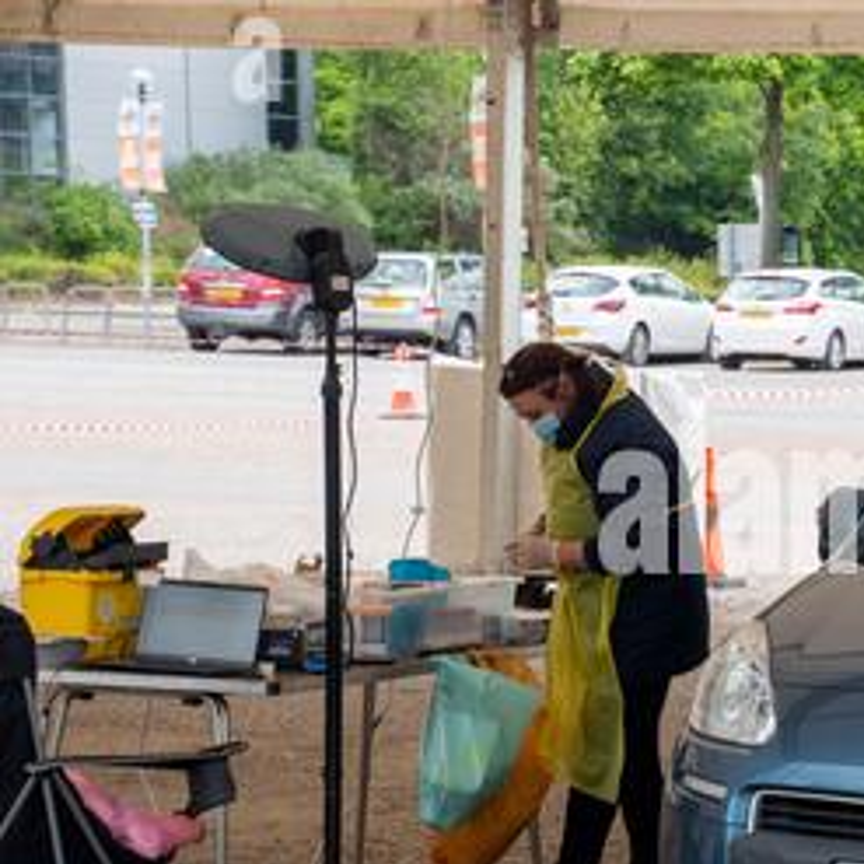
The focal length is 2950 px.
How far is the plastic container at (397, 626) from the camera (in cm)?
804.7
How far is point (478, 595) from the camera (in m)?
8.50
